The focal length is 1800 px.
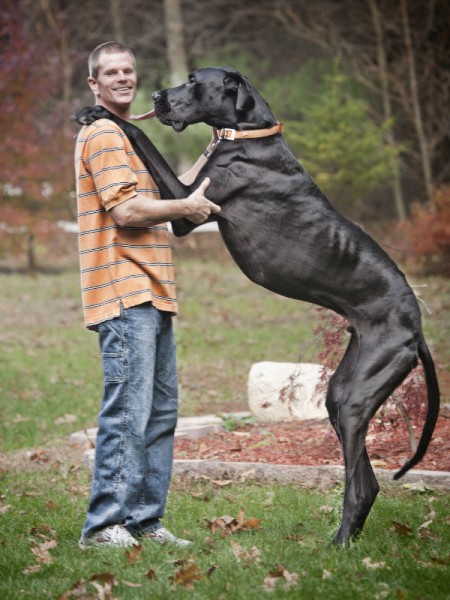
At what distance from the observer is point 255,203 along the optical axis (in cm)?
846

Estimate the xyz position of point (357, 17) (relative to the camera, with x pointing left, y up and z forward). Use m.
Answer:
(-3.04, 6.47, 41.16)

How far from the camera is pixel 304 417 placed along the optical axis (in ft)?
49.5

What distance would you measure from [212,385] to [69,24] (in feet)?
80.3

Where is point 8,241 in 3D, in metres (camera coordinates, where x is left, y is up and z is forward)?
(4.26, 1.15, 35.34)

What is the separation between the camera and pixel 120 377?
8.66 meters

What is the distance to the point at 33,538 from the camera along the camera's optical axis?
379 inches

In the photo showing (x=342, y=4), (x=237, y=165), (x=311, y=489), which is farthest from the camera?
(x=342, y=4)

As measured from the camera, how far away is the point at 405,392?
12.0 meters

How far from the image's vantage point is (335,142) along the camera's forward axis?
35187mm

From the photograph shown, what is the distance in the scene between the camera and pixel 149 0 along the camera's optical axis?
4637cm

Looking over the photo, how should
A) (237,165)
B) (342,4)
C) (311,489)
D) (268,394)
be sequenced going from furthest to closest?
1. (342,4)
2. (268,394)
3. (311,489)
4. (237,165)

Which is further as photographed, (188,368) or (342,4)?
(342,4)

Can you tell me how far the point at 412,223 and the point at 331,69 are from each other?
795 cm

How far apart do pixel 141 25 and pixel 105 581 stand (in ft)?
137

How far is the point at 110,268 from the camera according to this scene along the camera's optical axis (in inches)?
340

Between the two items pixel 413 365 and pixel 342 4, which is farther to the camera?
pixel 342 4

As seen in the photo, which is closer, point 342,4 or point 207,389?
point 207,389

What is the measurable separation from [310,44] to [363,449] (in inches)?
1440

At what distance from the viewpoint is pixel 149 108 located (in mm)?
36375

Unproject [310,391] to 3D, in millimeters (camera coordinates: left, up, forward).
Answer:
(-714, -764, 14992)

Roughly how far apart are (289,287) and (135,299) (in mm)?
744

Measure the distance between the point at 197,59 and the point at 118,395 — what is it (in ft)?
113
